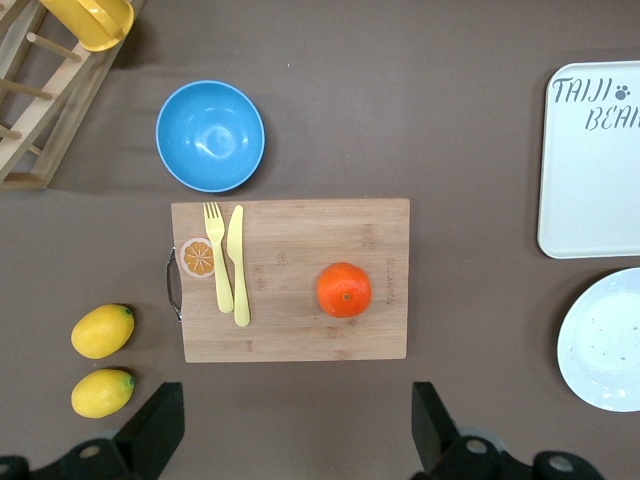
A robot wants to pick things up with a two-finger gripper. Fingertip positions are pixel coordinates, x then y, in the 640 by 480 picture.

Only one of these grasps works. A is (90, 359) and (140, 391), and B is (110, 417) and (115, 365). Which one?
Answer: B

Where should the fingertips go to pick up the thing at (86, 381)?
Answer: [[75, 381], [135, 399]]

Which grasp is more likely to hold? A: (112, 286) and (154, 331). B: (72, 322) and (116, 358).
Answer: B

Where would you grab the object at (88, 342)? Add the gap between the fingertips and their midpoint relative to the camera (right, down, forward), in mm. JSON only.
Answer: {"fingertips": [[86, 305], [127, 351]], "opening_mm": 85, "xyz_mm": [-303, 119, 540]}

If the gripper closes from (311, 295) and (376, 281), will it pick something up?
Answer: Yes

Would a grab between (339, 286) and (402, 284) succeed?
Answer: No

